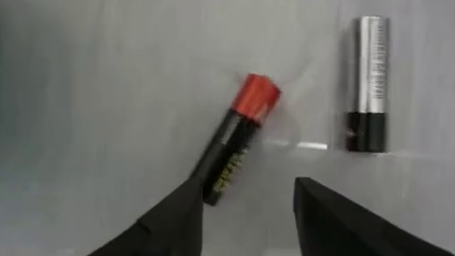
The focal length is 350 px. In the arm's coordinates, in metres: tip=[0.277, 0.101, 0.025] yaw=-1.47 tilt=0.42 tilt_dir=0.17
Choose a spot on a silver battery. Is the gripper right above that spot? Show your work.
Silver battery: at (367, 84)
Spot straight below the gripper: (242, 188)
Gap right in the image ≈ 0.043 m
Gap up in the image ≈ 0.037 m
Image right, in the arm's axes = (cos(yaw), sin(yaw)) = (cos(-1.47), sin(-1.47)) = (0.101, -0.995)
Image up, in the arm's axes = (-sin(yaw), cos(yaw)) = (0.995, 0.101)
Move = gap right × image right + gap up × image up = 0.043 × (0.101, -0.995) + 0.037 × (0.995, 0.101) = (0.041, -0.039) m
Goal = tip + move = (0.277, 0.101) + (0.041, -0.039) = (0.318, 0.062) m
Length of the move = √(0.041² + (-0.039)²) = 0.057 m
Lined up (within 0.02 m)? 0.057 ≥ 0.02, so no
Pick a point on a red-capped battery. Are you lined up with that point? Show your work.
Red-capped battery: at (235, 139)
Spot straight below the gripper: (242, 188)
Gap right in the image ≈ -0.003 m
Gap up in the image ≈ 0.018 m
Image right, in the arm's axes = (cos(yaw), sin(yaw)) = (cos(-1.47), sin(-1.47)) = (0.101, -0.995)
Image up, in the arm's axes = (-sin(yaw), cos(yaw)) = (0.995, 0.101)
Move = gap right × image right + gap up × image up = -0.003 × (0.101, -0.995) + 0.018 × (0.995, 0.101) = (0.018, 0.005) m
Goal = tip + move = (0.277, 0.101) + (0.018, 0.005) = (0.295, 0.106) m
Length of the move = √(0.018² + 0.005²) = 0.019 m
Lined up (within 0.02 m)? 0.019 < 0.02, so yes
